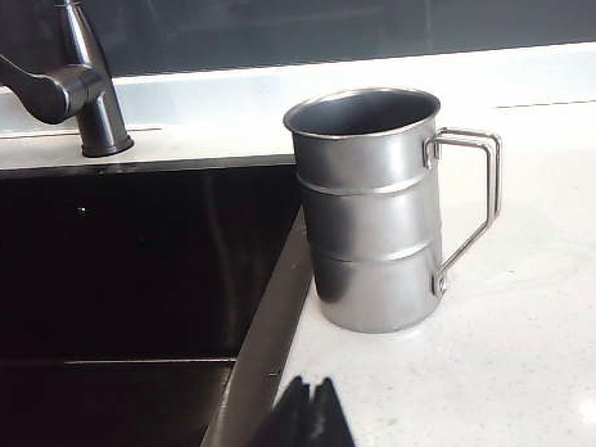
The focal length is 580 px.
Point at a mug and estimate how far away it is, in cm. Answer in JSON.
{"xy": [374, 204], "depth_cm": 25.9}
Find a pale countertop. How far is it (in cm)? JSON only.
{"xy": [595, 292], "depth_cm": 30.7}
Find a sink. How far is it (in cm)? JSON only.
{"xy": [120, 280], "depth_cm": 55.4}
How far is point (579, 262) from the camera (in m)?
0.333
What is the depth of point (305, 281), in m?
0.337
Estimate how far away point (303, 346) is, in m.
0.288
